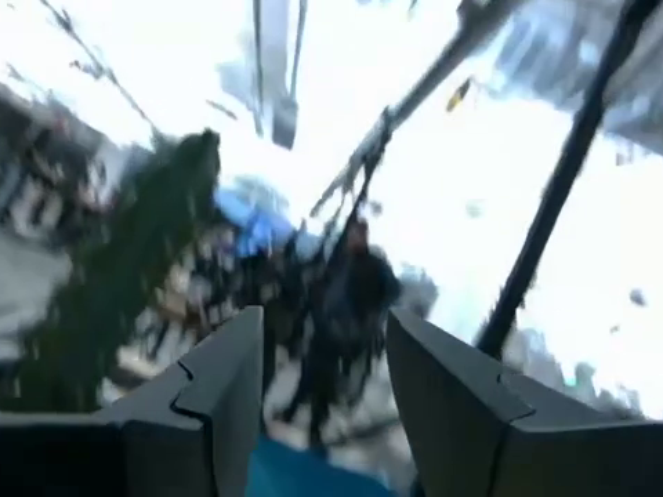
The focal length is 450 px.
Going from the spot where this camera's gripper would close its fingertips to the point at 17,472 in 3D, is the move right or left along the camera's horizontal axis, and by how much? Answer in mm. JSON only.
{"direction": "left", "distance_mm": 25}

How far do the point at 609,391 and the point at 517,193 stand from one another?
171.3 cm

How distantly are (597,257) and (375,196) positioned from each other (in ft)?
5.774

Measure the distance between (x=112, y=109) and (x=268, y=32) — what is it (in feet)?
5.279

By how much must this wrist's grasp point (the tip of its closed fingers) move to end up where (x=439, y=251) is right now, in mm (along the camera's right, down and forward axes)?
(807, 6, 3345)

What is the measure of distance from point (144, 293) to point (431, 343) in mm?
256

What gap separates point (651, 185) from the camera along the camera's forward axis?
355.4 centimetres

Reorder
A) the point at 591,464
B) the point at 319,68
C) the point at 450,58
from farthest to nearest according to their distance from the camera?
the point at 319,68
the point at 450,58
the point at 591,464

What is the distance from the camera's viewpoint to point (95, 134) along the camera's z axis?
13.211ft

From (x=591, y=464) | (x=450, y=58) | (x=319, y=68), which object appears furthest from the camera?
(x=319, y=68)

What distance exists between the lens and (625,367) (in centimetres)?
362.2

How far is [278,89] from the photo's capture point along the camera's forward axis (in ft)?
12.558

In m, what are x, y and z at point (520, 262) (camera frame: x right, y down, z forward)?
(0.317, 0.025, 0.787)

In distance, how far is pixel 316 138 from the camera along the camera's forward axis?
150.71 inches

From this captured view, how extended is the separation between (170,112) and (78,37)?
1023mm

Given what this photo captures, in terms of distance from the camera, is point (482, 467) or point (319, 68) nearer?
point (482, 467)

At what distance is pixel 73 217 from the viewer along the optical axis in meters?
4.152

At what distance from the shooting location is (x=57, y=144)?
3985 mm

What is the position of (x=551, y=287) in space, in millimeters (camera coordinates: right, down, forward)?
(1701, 306, 3621)

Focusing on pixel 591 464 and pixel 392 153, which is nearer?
pixel 591 464

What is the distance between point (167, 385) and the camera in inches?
2.57

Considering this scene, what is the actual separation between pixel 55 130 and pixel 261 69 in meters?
2.027

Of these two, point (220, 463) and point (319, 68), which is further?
point (319, 68)

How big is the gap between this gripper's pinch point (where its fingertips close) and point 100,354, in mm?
244

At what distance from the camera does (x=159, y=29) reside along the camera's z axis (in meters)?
3.763

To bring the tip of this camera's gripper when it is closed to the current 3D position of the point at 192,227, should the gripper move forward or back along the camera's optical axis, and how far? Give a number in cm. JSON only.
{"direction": "forward", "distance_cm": 20.2}

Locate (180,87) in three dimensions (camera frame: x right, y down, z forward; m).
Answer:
(-1.367, -1.454, 3.933)
